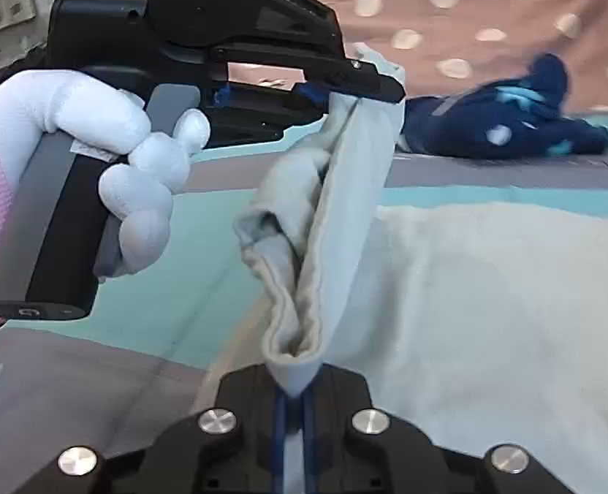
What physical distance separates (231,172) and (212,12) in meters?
0.427

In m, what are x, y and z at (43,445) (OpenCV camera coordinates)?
(-0.166, 0.131, 0.233)

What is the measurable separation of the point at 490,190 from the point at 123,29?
1.196ft

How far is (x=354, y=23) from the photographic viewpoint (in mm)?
1041

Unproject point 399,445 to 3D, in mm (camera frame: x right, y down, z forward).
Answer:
(17, 36, 74)

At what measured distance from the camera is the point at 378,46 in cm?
97.6

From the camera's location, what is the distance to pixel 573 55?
2.614 feet

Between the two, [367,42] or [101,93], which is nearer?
[101,93]

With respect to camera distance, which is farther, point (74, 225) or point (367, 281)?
point (367, 281)

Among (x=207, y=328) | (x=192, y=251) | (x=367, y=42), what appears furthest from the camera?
(x=367, y=42)

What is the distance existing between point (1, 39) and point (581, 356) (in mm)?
4119

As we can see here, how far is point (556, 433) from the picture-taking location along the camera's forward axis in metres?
0.192

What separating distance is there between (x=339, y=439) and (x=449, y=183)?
0.395 m

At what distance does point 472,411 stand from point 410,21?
1024 mm

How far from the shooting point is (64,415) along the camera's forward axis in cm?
25.5

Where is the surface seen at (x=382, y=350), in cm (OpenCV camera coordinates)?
(4.8, 6.4, 27.0)

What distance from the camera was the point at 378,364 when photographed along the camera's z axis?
261 mm

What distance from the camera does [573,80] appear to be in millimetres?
766

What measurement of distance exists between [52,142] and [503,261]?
0.300 metres

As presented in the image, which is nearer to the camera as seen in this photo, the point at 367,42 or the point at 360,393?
the point at 360,393

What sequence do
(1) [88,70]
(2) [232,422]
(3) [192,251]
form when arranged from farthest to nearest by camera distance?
(3) [192,251] → (1) [88,70] → (2) [232,422]

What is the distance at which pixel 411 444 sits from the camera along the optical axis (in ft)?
0.243

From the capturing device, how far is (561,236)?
320mm
